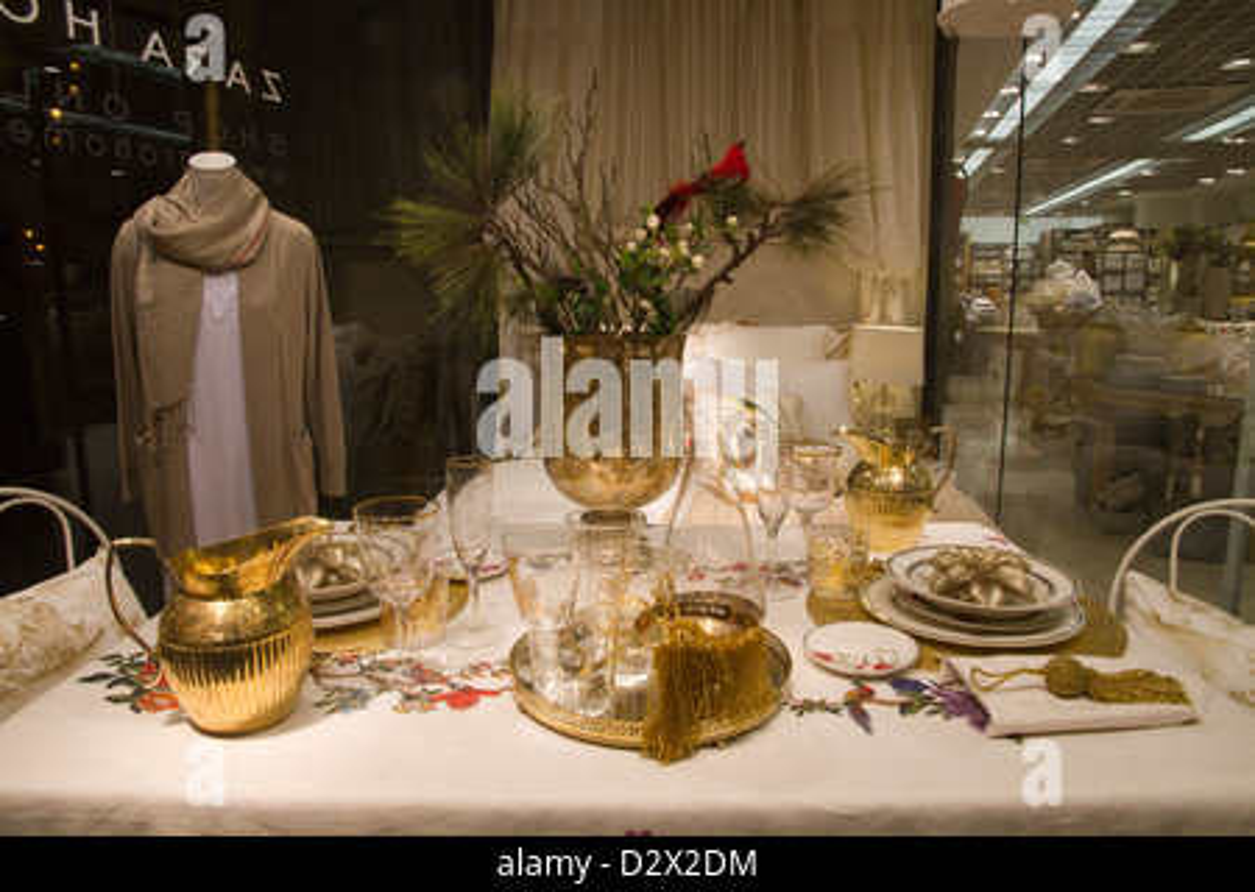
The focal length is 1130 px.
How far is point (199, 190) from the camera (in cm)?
252.8
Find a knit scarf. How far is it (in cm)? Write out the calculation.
Location: (182, 285)
Endpoints: (143, 441), (235, 171)
Apparent size = √((235 - 143)² + (441 - 171)²) = 285 px
Real size ≈ 62.7 cm
Distance = focal length · real size / apparent size = 1130 · 62.7 / 285 = 248.6 cm
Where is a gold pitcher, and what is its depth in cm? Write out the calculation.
Location: (232, 625)
Endpoints: (224, 731), (244, 536)
Apparent size = √((244 - 224)² + (731 - 536)²) = 196 px
Real size ≈ 20.8 cm
Distance = focal length · real size / apparent size = 1130 · 20.8 / 196 = 119.9 cm
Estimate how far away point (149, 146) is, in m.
2.647
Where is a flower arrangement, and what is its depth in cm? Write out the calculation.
Location: (575, 229)
Endpoints: (386, 218), (838, 235)
Apparent size = √((838 - 386)² + (235 - 218)²) = 452 px
Real size ≈ 68.3 cm
Distance = focal length · real size / apparent size = 1130 · 68.3 / 452 = 170.8 cm
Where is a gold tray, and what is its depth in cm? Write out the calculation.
Location: (628, 726)
Endpoints: (520, 706), (782, 701)
Apparent size = √((782 - 520)² + (706 - 701)²) = 262 px
Real size ≈ 27.3 cm
Distance = focal length · real size / apparent size = 1130 · 27.3 / 262 = 117.7 cm
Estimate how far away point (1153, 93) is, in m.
3.287
